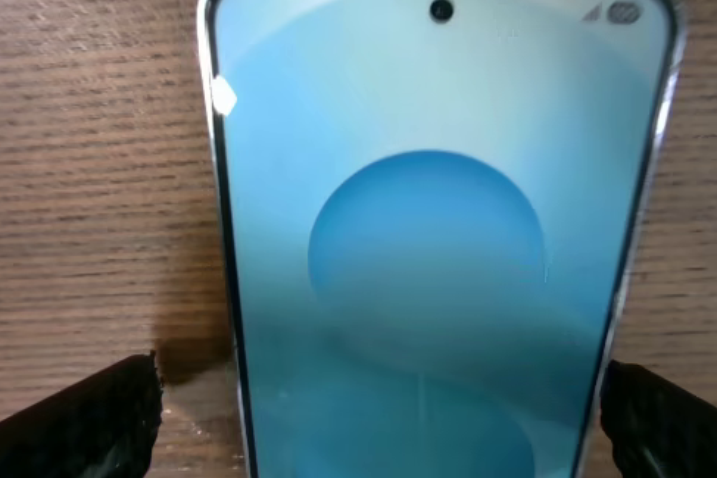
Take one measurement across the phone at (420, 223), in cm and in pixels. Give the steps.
True size ≈ 7.2 cm
Endpoints: (223, 223), (635, 223)
Size in the image = 635 − 223 = 412 px
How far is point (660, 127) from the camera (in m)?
0.08
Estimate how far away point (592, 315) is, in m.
0.09
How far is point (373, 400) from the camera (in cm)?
9.3
